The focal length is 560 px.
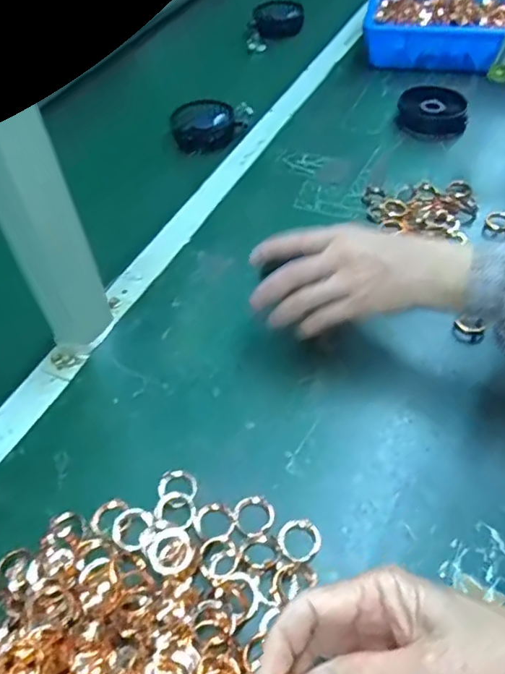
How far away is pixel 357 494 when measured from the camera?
409mm

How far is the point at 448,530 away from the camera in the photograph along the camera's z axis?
1.271ft

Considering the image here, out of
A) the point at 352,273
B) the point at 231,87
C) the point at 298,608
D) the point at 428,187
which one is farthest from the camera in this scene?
the point at 231,87

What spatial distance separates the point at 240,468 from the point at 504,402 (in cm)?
22.4

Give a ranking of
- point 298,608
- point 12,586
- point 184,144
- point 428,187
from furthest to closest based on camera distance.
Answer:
1. point 184,144
2. point 428,187
3. point 12,586
4. point 298,608

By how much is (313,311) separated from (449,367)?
5.59 inches

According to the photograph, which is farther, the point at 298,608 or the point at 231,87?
the point at 231,87

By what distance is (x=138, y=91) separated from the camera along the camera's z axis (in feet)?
2.93

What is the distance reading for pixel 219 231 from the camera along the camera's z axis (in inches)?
23.67

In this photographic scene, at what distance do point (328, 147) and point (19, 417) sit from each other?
474 mm

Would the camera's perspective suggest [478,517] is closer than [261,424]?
Yes

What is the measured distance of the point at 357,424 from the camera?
0.44 m

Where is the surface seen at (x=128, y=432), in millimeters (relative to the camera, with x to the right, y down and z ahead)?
(-100, 78, 455)

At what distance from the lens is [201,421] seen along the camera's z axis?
455 millimetres

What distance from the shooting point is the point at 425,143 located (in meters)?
0.68

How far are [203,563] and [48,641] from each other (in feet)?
0.33

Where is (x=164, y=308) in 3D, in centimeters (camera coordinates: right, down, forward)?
(-8.4, -2.7, 53.5)

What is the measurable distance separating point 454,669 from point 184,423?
0.27m

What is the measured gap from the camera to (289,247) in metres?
0.47

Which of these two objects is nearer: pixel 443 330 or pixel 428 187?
pixel 443 330

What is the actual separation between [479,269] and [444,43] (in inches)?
19.56

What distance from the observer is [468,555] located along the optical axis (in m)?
0.38

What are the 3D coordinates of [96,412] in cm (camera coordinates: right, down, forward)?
(-13.0, 6.3, 46.7)
